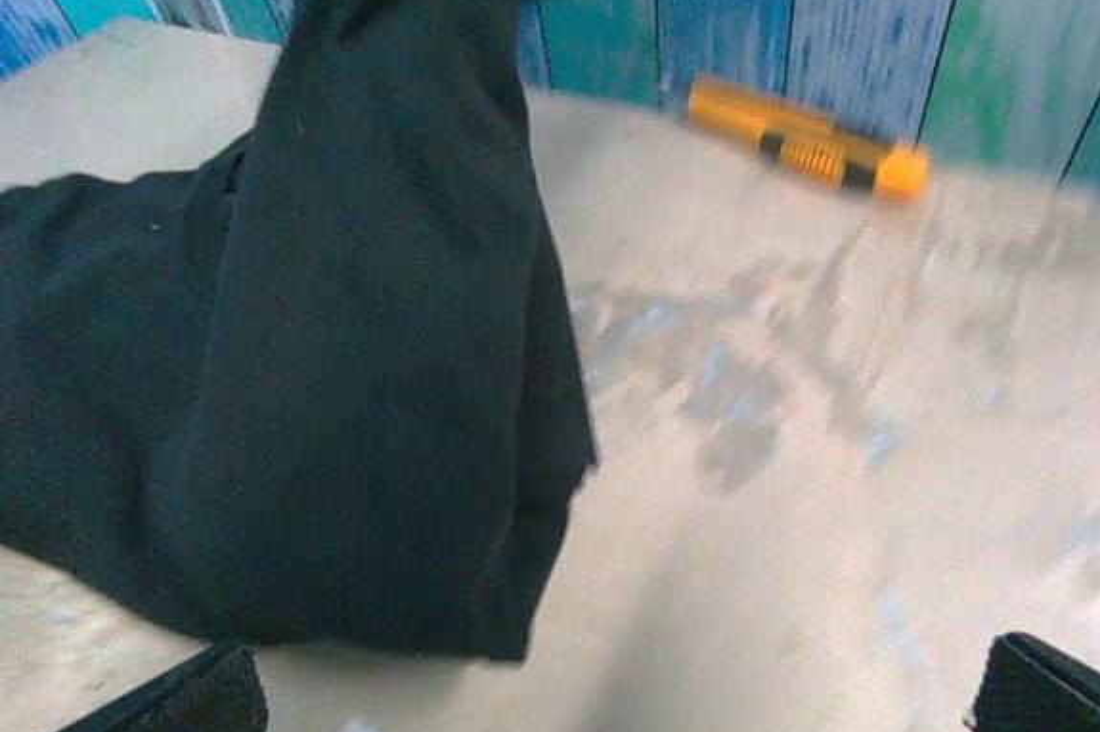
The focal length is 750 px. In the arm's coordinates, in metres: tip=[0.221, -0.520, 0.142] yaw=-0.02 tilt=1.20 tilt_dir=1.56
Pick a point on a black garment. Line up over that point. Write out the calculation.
Black garment: at (295, 419)
Going straight down, the gripper lands: below the image
Error right in the image ≈ -0.075 m
Error up in the image ≈ 0.075 m
Image right, in the arm's axes = (cos(yaw), sin(yaw)) = (cos(-0.02), sin(-0.02)) = (1.000, -0.020)
Image up, in the arm's axes = (-sin(yaw), cos(yaw)) = (0.020, 1.000)
Move = error right * image right + error up * image up = -0.075 * (1.000, -0.020) + 0.075 * (0.020, 1.000) = (-0.073, 0.076) m
New position = tip + move = (0.221, -0.520) + (-0.073, 0.076) = (0.148, -0.444) m
Length of the move = sqrt((-0.073)^2 + 0.076^2) = 0.105 m
Lined up before the move (within 0.02 m)? 0.105 >= 0.02, so no
